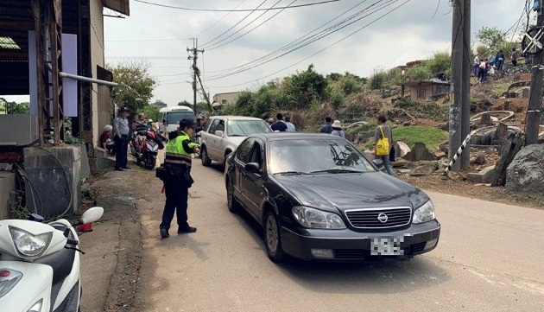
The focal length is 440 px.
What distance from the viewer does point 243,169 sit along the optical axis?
274 inches

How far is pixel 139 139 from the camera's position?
1352cm

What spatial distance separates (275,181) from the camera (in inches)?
214

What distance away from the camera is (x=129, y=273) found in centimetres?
498

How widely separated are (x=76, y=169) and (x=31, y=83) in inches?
61.0

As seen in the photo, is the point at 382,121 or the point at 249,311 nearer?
the point at 249,311

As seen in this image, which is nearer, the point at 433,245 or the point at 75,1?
the point at 433,245

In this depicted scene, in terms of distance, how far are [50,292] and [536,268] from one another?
5082mm

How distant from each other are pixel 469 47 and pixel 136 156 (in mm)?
10448

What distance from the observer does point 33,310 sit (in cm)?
232

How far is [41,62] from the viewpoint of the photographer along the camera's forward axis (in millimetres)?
6945

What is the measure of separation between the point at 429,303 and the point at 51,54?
256 inches

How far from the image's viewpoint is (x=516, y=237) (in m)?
6.40

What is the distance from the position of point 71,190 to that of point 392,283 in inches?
199

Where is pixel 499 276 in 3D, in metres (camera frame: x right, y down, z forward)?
(2.49, 1.33, 4.81)

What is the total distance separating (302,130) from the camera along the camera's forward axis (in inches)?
1010

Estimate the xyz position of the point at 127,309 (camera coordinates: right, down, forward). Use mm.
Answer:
(-1353, 1438, 4102)

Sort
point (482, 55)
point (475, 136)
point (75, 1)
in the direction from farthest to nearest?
1. point (482, 55)
2. point (475, 136)
3. point (75, 1)

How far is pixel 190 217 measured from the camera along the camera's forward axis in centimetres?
761

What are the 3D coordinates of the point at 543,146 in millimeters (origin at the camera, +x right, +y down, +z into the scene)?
(5888, -206, 9508)

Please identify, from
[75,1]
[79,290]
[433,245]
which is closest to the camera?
[79,290]

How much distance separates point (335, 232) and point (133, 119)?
15.9 m
